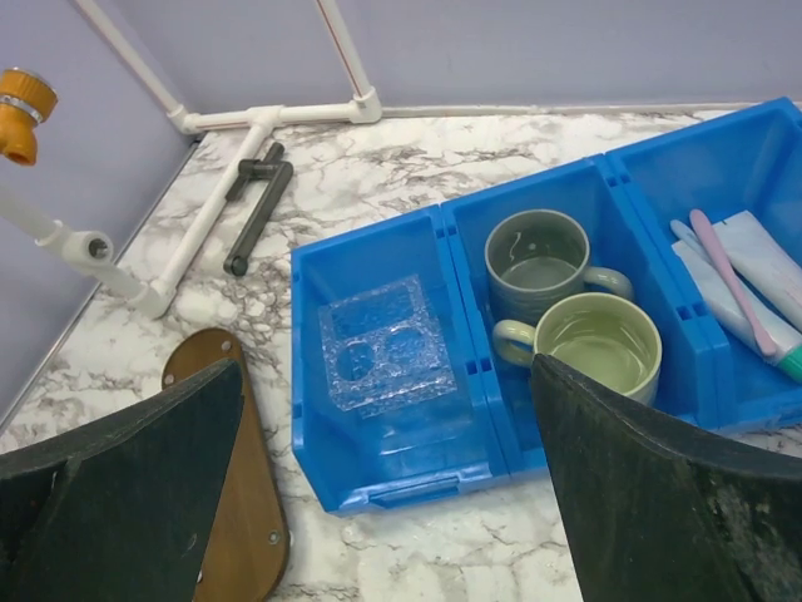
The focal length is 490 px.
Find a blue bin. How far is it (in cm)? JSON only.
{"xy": [427, 450], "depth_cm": 45.5}
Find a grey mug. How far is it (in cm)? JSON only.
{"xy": [539, 250], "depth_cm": 47.9}
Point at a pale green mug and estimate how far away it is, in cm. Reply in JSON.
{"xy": [599, 332], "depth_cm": 41.7}
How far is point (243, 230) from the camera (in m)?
0.661
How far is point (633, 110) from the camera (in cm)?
60.5
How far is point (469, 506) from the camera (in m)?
0.420
